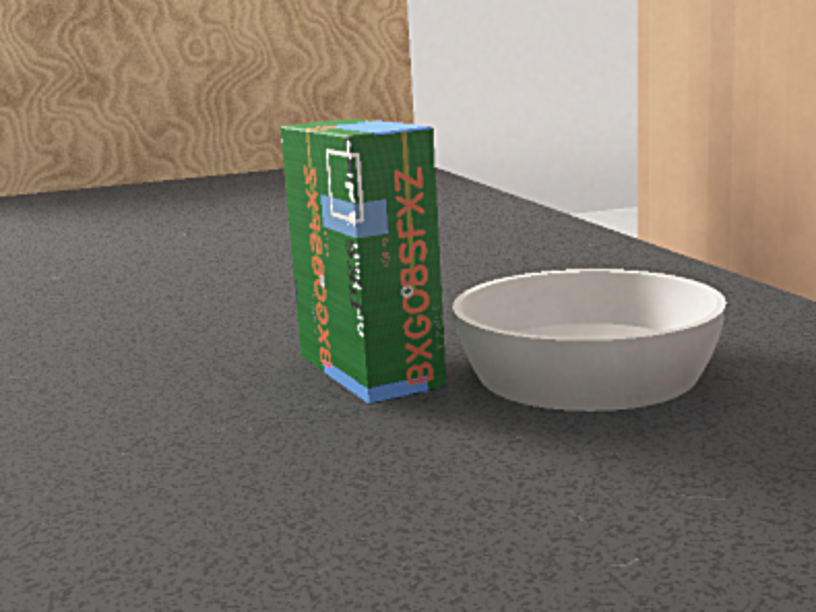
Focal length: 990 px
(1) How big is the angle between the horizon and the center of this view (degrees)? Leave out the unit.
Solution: 15
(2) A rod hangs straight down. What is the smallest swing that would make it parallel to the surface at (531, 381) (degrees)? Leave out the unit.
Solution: 21
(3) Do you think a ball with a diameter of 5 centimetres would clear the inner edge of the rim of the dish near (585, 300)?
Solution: yes
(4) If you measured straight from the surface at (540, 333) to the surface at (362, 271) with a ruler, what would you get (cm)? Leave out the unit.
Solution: 10
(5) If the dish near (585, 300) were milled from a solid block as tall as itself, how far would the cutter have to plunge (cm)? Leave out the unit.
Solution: 2
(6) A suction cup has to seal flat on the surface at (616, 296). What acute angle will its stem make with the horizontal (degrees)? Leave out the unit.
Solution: 15
